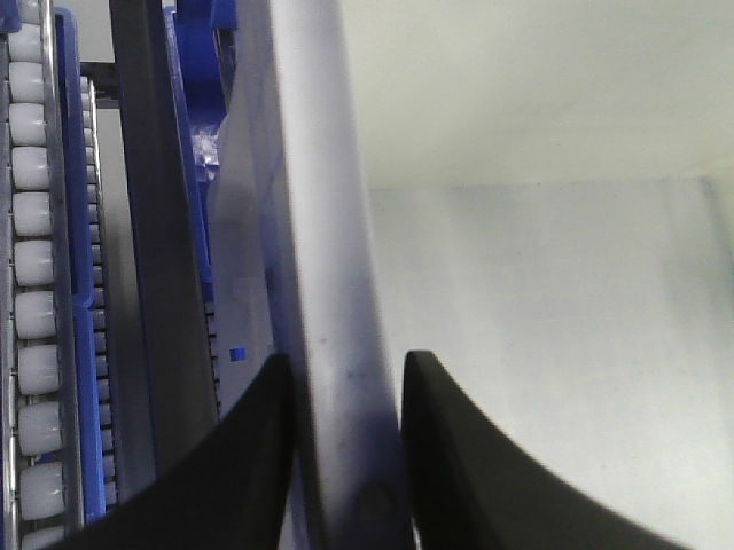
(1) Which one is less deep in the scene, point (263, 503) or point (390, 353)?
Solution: point (263, 503)
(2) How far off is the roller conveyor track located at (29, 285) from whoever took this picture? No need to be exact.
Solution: 0.36 metres
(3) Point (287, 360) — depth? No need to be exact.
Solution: 0.11 metres
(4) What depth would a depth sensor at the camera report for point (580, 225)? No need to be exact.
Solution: 0.35 metres
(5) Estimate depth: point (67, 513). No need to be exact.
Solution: 0.32 metres
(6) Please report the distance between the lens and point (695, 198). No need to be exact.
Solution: 0.40 metres
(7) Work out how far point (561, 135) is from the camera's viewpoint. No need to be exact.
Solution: 0.29 metres
